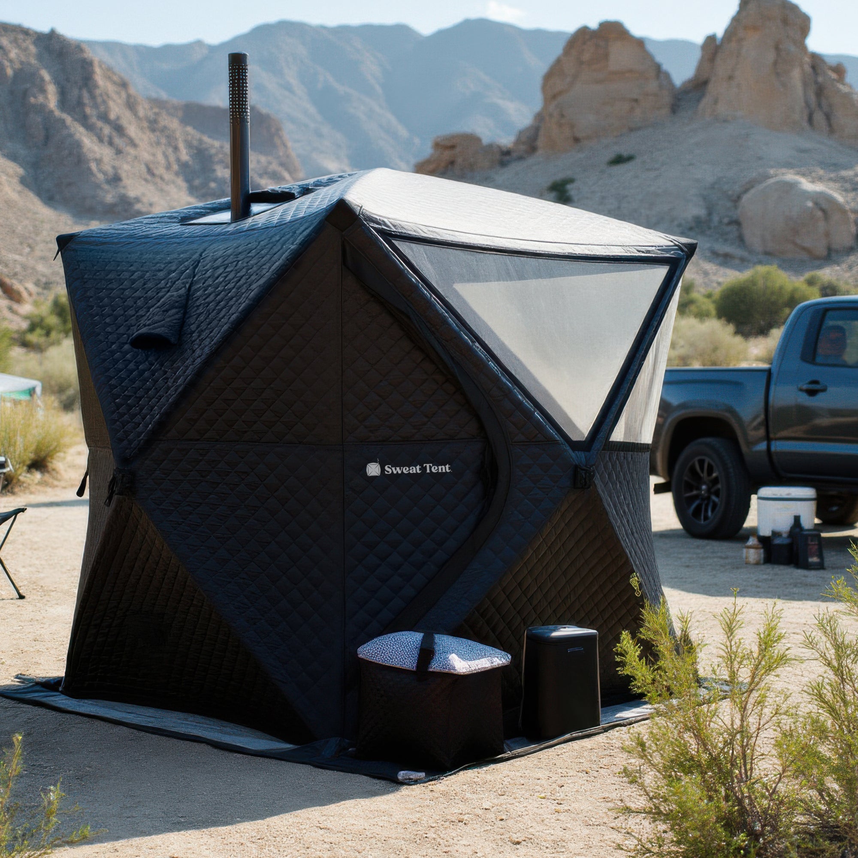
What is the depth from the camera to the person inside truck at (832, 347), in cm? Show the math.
Edges: (831, 324), (831, 364)
Physical span across the view ~ 34.0 cm
Span in the image = 364 - 324 = 40 px
Focal length ~ 1040 px
Distance = focal length * physical span / span in the image = 1040 * 34.0 / 40 = 884.0 cm
